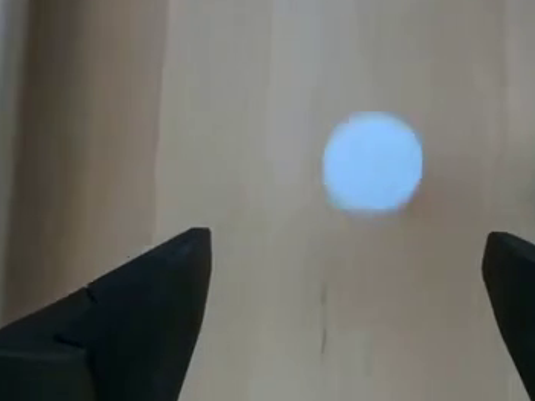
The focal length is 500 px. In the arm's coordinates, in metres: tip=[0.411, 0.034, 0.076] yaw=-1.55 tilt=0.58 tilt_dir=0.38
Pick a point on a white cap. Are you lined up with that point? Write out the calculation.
White cap: pixel (372, 151)
Going straight down, the gripper lands at: (380, 260)
Offset right in the image ≈ 0.004 m
Offset up in the image ≈ 0.028 m
Image right, in the arm's axes = (cos(yaw), sin(yaw)) = (cos(-1.55), sin(-1.55)) = (0.021, -1.000)
Image up, in the arm's axes = (-sin(yaw), cos(yaw)) = (1.000, 0.021)
Move = offset right × image right + offset up × image up = 0.004 × (0.021, -1.000) + 0.028 × (1.000, 0.021) = (0.028, -0.003) m
New position = tip + move = (0.411, 0.034) + (0.028, -0.003) = (0.439, 0.031) m
Distance to move = √(0.028² + (-0.003)²) = 0.028 m
Lined up (within 0.02 m)? 0.028 ≥ 0.02, so no
